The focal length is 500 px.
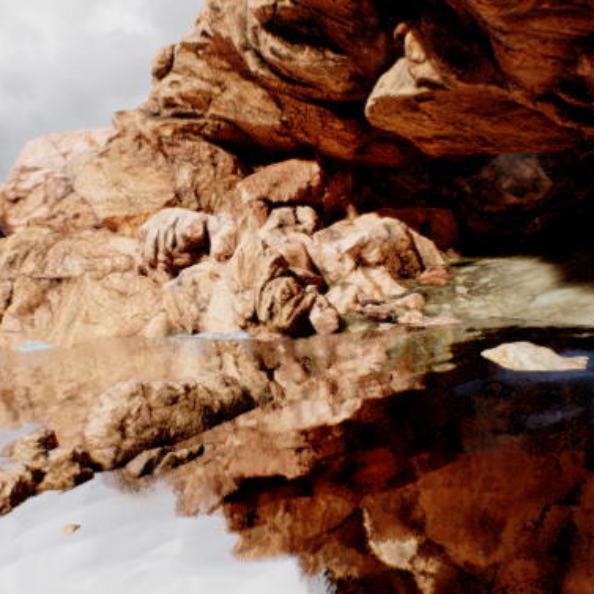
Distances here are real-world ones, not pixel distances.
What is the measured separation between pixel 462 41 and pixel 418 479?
91.8 ft

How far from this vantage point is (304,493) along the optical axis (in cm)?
1484

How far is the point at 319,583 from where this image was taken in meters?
10.9

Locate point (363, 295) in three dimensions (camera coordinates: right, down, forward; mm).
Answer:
(5243, -205, 43138)

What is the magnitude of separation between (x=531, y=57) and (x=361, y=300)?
20530mm

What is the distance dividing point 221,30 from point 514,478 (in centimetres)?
4484

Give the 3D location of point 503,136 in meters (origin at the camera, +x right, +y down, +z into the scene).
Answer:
(15.27, -12.21, 39.89)

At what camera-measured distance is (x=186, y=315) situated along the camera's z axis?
159 feet

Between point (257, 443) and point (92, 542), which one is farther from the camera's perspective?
point (257, 443)

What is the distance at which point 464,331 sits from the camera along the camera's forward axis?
34.4m

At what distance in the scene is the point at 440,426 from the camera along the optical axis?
18920 millimetres

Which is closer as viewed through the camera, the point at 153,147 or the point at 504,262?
the point at 504,262

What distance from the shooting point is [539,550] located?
11.6m

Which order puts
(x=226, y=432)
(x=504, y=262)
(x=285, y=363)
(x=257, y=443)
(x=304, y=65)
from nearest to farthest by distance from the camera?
1. (x=257, y=443)
2. (x=226, y=432)
3. (x=285, y=363)
4. (x=304, y=65)
5. (x=504, y=262)

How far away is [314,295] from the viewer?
41995mm

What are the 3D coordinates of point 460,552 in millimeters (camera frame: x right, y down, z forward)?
(3464, 5530, 11697)

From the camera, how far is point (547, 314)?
35445 mm

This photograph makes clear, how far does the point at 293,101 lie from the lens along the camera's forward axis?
150 feet

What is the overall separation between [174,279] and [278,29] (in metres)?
25.8

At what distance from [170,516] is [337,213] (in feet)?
150

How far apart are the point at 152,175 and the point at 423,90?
37558 millimetres

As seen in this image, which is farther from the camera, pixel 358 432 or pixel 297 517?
pixel 358 432

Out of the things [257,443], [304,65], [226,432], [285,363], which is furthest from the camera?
[304,65]
